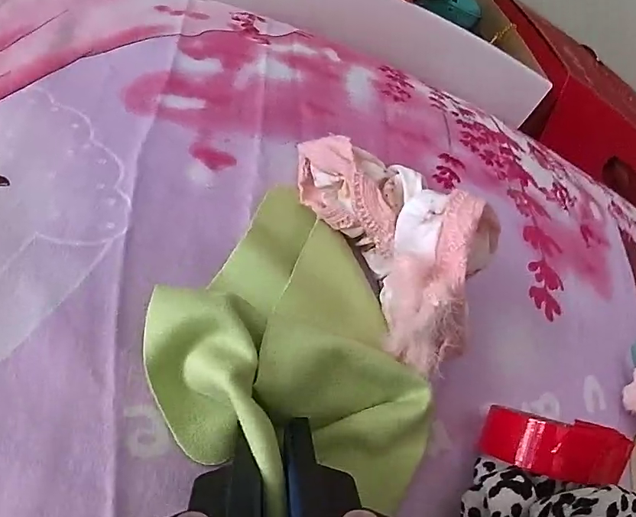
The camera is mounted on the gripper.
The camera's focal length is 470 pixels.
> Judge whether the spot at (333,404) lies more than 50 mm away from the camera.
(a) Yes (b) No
(a)
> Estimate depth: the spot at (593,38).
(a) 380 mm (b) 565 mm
(b)
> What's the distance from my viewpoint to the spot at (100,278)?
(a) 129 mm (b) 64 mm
(a)
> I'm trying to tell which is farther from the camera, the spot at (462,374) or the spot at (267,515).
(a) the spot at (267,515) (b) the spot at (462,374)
(b)
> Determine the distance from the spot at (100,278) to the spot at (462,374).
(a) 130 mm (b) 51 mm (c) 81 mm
(a)
